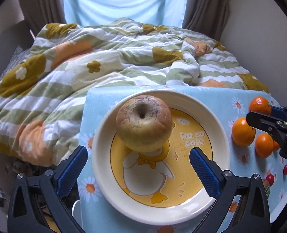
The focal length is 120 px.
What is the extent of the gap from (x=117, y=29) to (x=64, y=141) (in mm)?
784

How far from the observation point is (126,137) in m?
0.130

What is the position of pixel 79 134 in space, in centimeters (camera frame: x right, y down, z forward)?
(-20.6, 5.8, 34.8)

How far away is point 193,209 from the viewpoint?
0.366 feet

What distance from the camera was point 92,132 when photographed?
188 millimetres

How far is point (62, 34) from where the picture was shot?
1.675ft

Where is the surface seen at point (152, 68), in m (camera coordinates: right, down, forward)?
(0.046, -0.234, 0.557)

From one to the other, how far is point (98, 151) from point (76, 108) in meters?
0.298

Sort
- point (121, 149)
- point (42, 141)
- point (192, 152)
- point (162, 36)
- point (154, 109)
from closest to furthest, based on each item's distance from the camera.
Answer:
point (192, 152)
point (154, 109)
point (121, 149)
point (42, 141)
point (162, 36)

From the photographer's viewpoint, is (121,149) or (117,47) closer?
(121,149)

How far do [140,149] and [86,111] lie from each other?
132 millimetres

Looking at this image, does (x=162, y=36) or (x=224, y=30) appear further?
(x=224, y=30)

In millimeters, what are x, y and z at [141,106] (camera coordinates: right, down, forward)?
(-3, -11, 140)

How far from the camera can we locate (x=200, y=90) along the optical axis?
0.253m

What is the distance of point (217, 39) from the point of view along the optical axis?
996 millimetres

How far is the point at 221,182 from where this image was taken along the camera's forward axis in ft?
0.196

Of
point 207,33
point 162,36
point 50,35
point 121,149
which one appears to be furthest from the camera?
point 207,33

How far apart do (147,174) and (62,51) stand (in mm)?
679

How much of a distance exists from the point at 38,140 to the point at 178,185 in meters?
0.502

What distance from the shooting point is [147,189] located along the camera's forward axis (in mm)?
145

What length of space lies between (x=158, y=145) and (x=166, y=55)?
548mm

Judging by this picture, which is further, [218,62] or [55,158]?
[218,62]

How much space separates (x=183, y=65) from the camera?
469 mm
